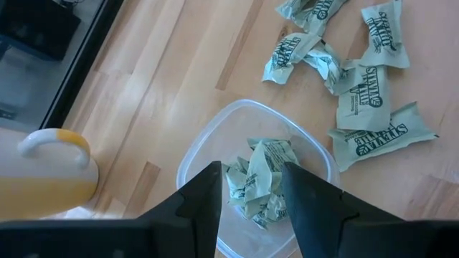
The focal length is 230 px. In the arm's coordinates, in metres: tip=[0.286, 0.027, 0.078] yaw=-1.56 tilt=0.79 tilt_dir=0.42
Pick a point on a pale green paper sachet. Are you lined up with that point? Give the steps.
Pale green paper sachet: pixel (363, 102)
Going straight down, the gripper lands at: (271, 182)
Error right in the image ~ 0.063 m
Error up in the image ~ 0.054 m
Image right, in the arm's axes = (cos(yaw), sin(yaw)) = (cos(-1.56), sin(-1.56)) = (0.011, -1.000)
Image up, in the arm's axes = (-sin(yaw), cos(yaw)) = (1.000, 0.011)
Move = error right * image right + error up * image up = 0.063 * (0.011, -1.000) + 0.054 * (1.000, 0.011) = (0.055, -0.062) m
Goal = tip + move = (0.286, 0.027) + (0.055, -0.062) = (0.341, -0.035) m
Distance to move = sqrt(0.055**2 + (-0.062)**2) = 0.083 m
Lined up (within 0.02 m)? 0.083 >= 0.02, so no
